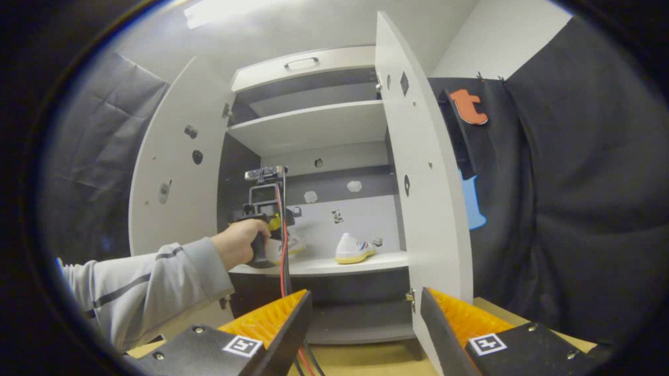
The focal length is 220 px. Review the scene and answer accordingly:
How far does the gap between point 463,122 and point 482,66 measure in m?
0.835

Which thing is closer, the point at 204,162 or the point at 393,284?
the point at 204,162

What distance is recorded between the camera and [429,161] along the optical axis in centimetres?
22.3

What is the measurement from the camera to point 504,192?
747mm

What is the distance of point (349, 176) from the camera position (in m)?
0.766

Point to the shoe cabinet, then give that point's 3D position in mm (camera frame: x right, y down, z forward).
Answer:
(312, 128), at (-74, -218, 658)

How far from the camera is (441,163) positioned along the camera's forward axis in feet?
0.609

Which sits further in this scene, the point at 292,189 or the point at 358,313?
the point at 292,189

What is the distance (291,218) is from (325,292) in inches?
14.38

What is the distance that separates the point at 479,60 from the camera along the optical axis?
3.488 feet

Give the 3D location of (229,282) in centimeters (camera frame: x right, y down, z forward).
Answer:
(-16.0, 14.8, 25.1)

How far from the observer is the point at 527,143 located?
739 millimetres

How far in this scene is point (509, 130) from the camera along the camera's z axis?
0.781 metres

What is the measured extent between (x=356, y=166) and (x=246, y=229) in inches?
20.33

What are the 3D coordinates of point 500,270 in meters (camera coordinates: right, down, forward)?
(0.777, 0.435, 0.695)

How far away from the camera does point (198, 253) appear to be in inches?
9.32

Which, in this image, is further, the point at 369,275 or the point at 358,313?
the point at 369,275

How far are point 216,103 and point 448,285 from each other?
69.6 centimetres
